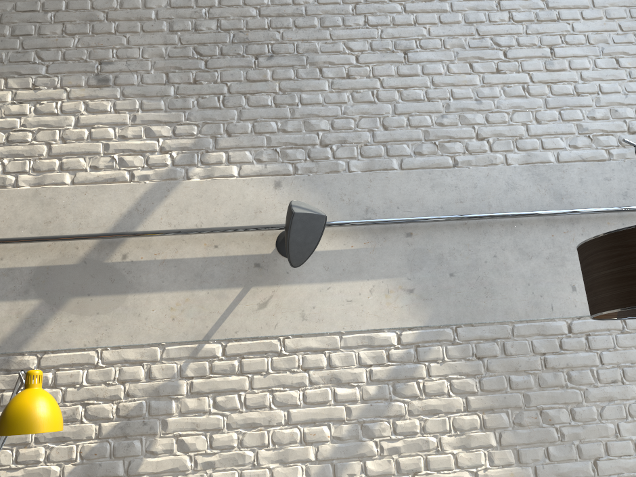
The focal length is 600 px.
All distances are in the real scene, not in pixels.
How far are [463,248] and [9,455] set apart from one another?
2223mm

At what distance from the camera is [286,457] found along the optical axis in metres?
2.66

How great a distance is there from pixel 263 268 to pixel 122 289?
659 millimetres

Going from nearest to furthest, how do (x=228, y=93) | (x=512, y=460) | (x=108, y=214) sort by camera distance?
(x=512, y=460) < (x=108, y=214) < (x=228, y=93)

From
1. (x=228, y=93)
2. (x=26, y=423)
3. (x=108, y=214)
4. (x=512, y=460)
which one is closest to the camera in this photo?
(x=26, y=423)

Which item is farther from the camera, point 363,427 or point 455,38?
point 455,38

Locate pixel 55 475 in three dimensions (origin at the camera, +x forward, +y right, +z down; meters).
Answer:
(2.60, -1.11, 1.00)

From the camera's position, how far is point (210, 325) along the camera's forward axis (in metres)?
2.78

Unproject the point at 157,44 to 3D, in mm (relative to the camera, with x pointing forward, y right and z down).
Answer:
(3127, -854, -1031)

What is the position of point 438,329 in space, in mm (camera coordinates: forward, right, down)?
(2828, 561, 422)

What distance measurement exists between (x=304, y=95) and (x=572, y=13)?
5.24 ft

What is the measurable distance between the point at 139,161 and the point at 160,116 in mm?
259

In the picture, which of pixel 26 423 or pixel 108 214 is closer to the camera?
pixel 26 423

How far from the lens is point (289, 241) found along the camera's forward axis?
2.62m

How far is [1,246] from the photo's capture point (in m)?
2.82

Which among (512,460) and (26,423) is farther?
(512,460)

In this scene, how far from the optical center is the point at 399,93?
3128 mm

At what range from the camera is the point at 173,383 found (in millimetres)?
2713

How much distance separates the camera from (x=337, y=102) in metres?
3.09

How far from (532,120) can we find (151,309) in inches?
84.5

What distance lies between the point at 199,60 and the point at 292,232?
1168 mm

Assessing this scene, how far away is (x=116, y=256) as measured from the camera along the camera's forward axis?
9.31ft

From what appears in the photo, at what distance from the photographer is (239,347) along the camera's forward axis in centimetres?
276
